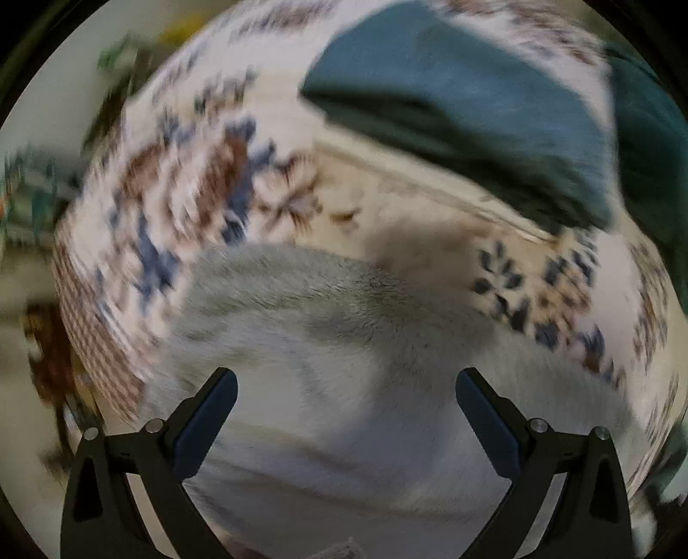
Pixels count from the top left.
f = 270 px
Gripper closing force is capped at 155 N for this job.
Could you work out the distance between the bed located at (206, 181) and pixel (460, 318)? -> 32.9 centimetres
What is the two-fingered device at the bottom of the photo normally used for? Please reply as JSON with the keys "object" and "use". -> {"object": "gripper", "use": "grasping and holding things"}
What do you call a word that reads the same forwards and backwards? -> A palindrome
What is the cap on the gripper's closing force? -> The closing force is capped at 155 N.
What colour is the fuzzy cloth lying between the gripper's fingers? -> The fuzzy cloth is grey.
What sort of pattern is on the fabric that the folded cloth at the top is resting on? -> A floral pattern
